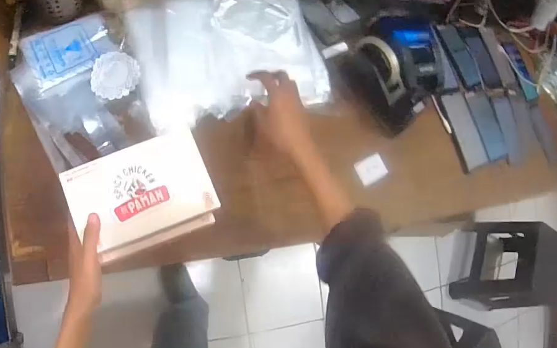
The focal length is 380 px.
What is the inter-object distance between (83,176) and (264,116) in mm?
258

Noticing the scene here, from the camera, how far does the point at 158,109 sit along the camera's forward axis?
0.573 m

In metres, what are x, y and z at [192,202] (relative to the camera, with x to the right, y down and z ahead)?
(-0.102, 0.034, 0.447)

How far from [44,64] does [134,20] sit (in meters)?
0.173

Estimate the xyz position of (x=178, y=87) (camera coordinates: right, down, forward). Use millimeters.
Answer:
(-153, -140, 583)

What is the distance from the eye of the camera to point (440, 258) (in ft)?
5.372

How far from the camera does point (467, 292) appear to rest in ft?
5.106

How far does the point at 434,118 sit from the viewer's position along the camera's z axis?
29.39 inches

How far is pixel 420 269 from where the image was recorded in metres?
1.639

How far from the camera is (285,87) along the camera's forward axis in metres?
0.542

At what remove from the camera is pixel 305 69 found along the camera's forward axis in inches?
25.06

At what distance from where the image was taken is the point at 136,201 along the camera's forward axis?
42.5cm

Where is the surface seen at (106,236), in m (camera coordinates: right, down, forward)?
(-0.200, 0.072, 0.411)

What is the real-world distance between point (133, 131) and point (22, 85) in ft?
0.701

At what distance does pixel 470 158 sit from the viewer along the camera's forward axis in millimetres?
747
